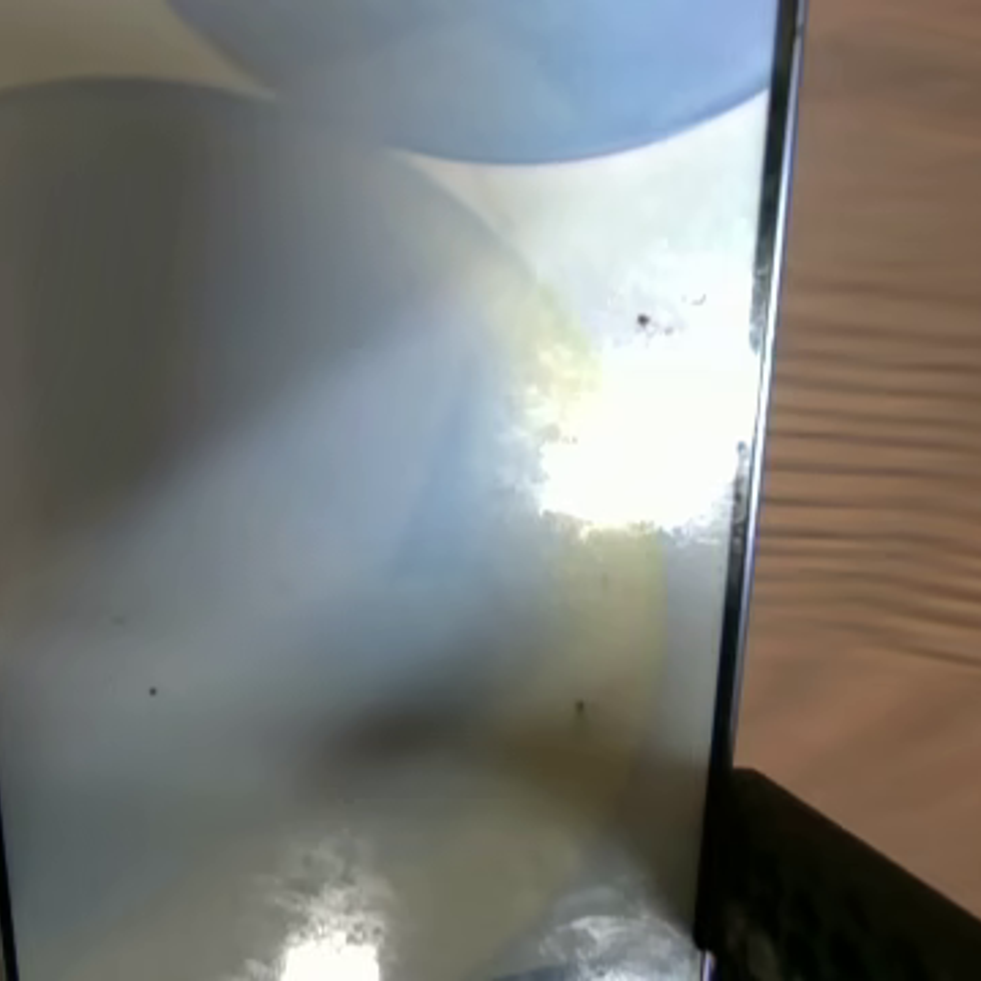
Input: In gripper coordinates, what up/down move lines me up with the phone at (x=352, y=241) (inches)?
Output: up by 2.3 in
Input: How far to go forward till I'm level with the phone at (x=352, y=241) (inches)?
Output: 0.3 in
